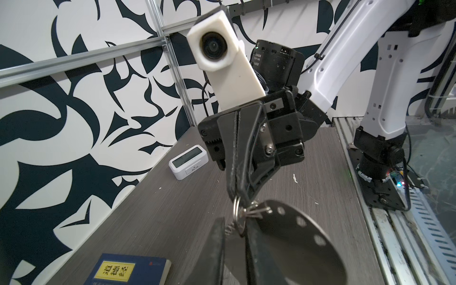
Measured sideways from the fingers, the position of the blue book at (128, 270) is 23.3 cm to the left.
From where the picture was taken, the blue book at (128, 270) is about 35.5 cm away.
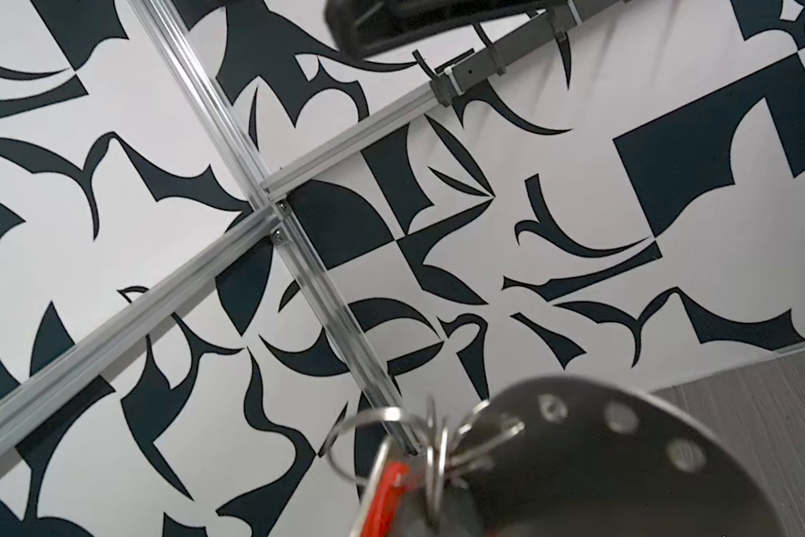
Measured sideways from the fingers, the position of the keys at (376, 510) is 0.8 cm to the left.
From where the picture was taken, the keys at (376, 510) is about 8.6 cm away.
